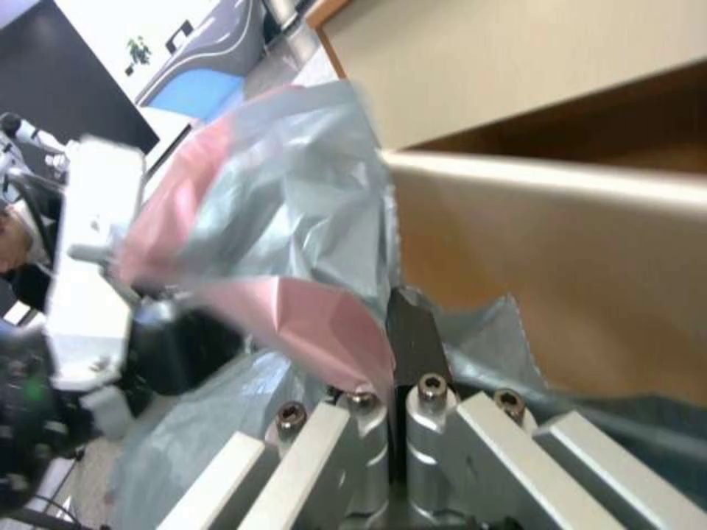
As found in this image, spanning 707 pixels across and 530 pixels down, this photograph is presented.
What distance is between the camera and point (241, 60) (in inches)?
192.91

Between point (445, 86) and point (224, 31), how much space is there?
518.4 cm

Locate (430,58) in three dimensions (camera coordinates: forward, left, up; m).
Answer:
(0.401, -0.086, 0.175)

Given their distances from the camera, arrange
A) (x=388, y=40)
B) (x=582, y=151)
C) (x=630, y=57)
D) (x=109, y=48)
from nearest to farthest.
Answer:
(x=630, y=57) < (x=388, y=40) < (x=582, y=151) < (x=109, y=48)

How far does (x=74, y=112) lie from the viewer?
175.51 inches

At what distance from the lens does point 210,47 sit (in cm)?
474.9

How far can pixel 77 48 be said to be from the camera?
4.412 meters

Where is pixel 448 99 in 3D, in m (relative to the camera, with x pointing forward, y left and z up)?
(0.424, -0.113, 0.148)

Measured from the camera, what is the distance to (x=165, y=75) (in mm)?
4754

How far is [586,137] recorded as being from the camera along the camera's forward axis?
600mm

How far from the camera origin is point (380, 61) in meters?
0.435

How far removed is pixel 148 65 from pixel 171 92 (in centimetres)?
35.9

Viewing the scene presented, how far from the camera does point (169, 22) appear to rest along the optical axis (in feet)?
15.446

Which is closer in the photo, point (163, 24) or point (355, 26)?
point (355, 26)

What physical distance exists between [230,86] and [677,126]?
5.253 metres

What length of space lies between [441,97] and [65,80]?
5.613 metres

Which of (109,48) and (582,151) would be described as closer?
(582,151)
